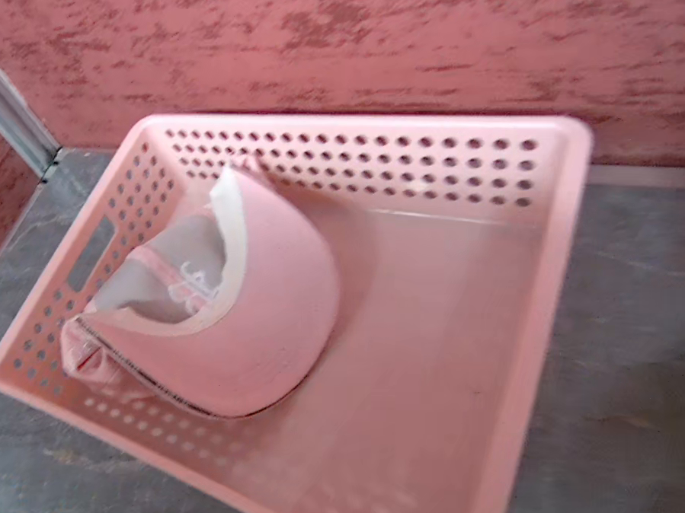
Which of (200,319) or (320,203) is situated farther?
(320,203)

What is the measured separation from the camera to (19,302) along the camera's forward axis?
1.549ft

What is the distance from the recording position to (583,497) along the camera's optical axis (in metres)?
0.30

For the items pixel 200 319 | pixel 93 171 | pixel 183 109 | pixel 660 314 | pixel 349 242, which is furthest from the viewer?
pixel 93 171

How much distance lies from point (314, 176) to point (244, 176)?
2.25 inches

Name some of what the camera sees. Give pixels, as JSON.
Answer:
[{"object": "pink basket", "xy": [523, 317]}]

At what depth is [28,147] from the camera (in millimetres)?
610

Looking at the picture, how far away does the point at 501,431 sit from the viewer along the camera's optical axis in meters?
0.24

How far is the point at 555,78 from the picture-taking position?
400 mm

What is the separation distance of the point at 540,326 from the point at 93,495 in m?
0.32

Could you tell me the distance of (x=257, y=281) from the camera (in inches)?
15.27

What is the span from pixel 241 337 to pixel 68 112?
398 mm

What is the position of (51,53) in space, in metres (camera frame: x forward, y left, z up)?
(0.509, 0.306, 0.202)

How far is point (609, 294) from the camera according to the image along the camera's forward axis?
362mm

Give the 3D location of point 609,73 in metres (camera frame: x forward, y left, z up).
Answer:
(0.389, -0.159, 0.103)

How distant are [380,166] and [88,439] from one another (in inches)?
11.87

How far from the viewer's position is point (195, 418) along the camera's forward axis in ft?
1.19

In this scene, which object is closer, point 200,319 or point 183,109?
point 200,319
